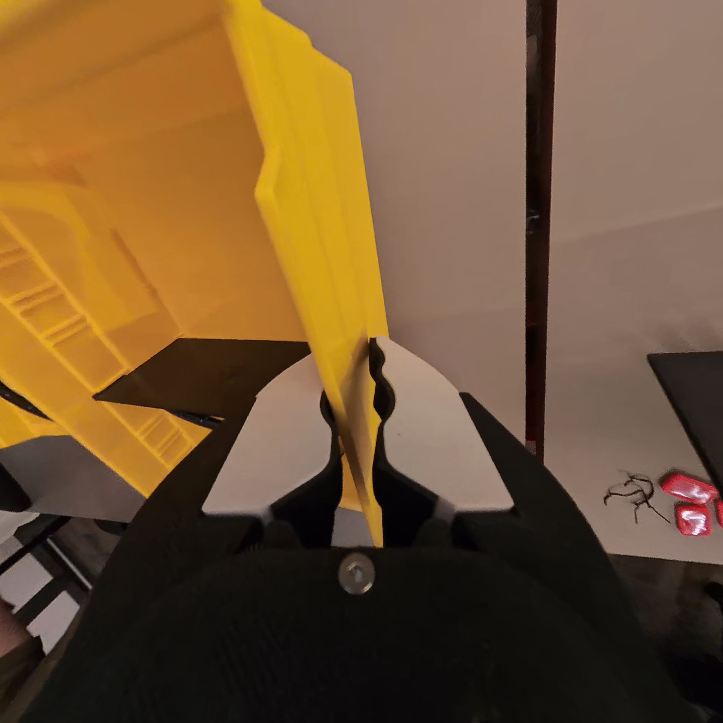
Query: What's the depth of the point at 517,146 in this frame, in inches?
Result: 7.0 in.
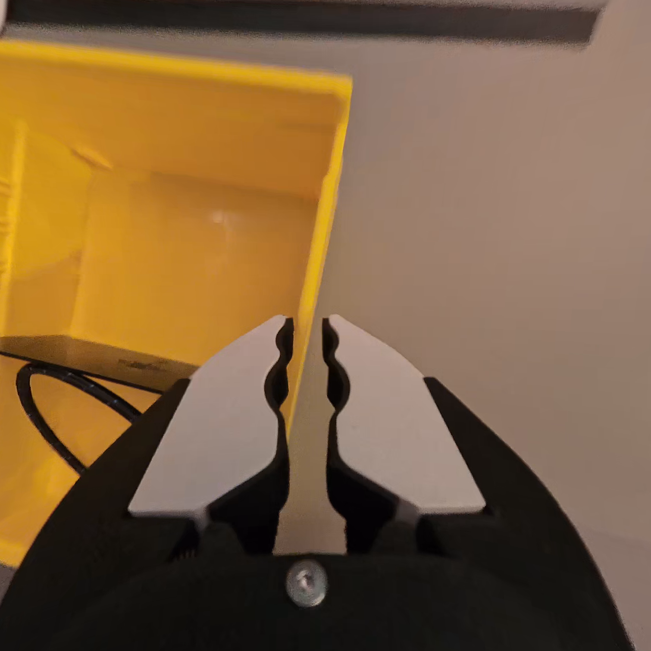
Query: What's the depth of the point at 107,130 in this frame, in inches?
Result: 8.0 in.
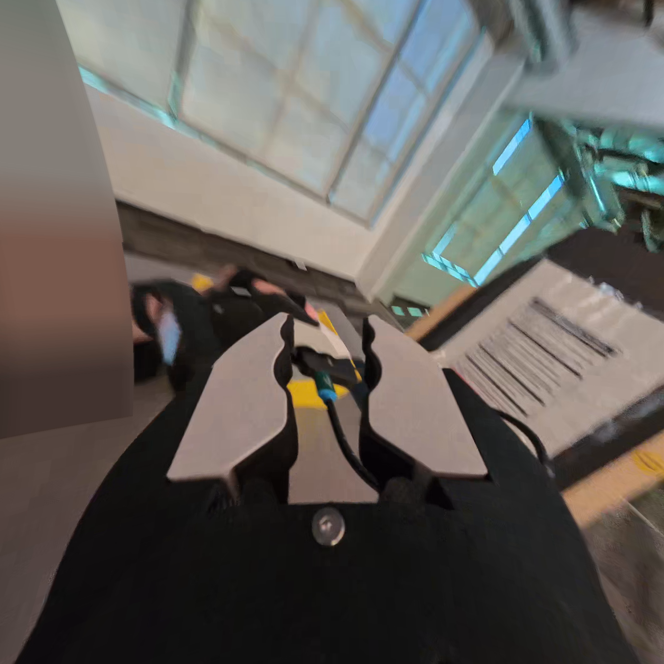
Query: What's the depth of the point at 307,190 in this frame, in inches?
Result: 116.5 in.
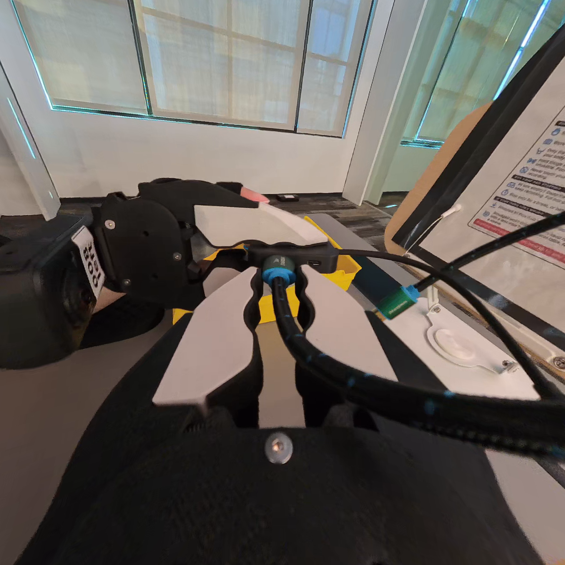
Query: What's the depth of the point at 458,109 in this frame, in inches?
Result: 147.4 in.
